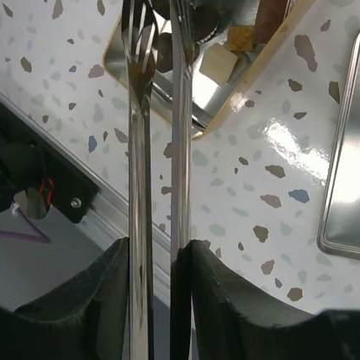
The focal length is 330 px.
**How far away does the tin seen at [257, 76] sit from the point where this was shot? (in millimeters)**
Looks like 283 millimeters.

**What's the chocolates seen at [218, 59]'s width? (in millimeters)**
Maybe 28 millimeters.

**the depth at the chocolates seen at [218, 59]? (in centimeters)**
Depth: 27.1 centimeters.

